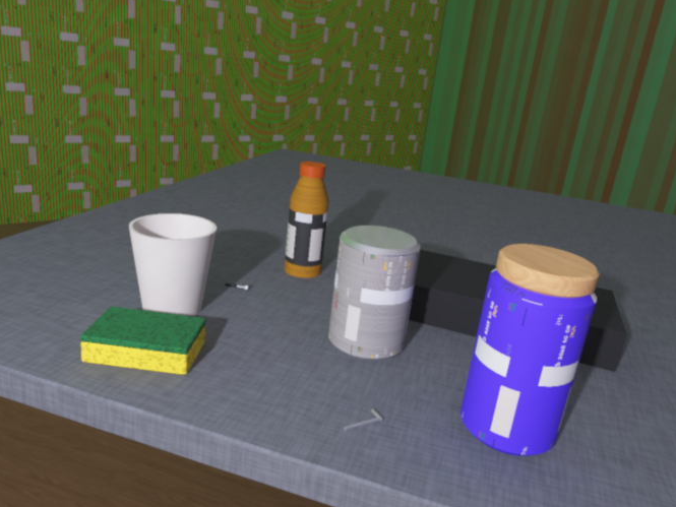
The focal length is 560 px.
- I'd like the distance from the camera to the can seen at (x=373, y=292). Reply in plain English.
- Approximately 19.3 inches.
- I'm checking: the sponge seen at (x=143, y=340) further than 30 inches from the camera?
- No.
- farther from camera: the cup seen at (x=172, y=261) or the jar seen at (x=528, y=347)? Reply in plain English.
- I'd go with the cup.
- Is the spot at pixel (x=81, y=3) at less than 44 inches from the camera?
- No.
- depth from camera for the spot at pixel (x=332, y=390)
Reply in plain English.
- That's 18.4 inches.
